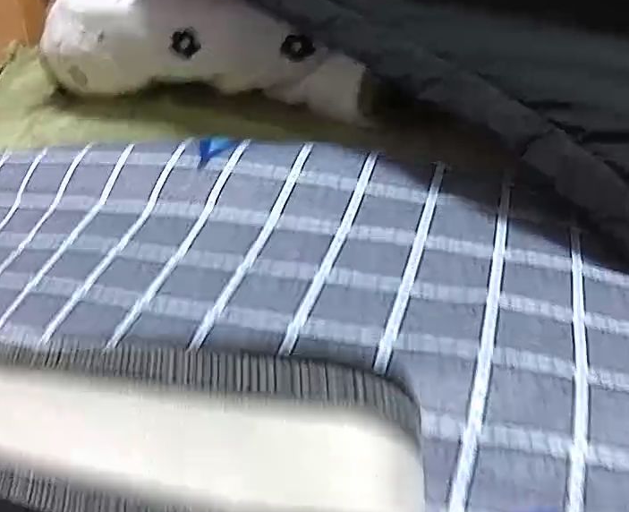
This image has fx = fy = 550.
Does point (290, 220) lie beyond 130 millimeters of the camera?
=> yes
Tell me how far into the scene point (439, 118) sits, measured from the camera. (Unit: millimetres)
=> 389
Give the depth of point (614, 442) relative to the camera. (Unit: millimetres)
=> 182
